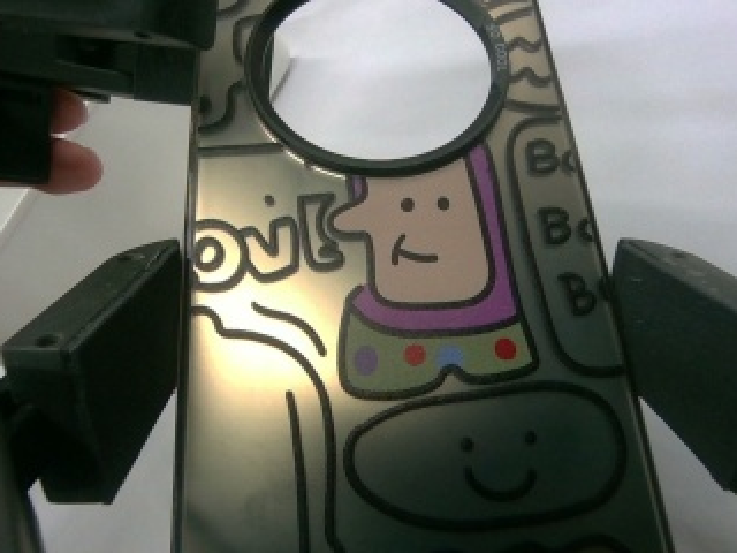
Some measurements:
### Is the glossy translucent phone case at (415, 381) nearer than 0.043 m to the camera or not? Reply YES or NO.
NO.

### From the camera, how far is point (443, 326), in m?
Approx. 0.081 m.

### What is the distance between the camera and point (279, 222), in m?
Approx. 0.089 m.

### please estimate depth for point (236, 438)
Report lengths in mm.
Approx. 78 mm.

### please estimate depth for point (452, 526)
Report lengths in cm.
Approx. 7.2 cm.

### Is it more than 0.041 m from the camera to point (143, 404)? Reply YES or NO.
YES.

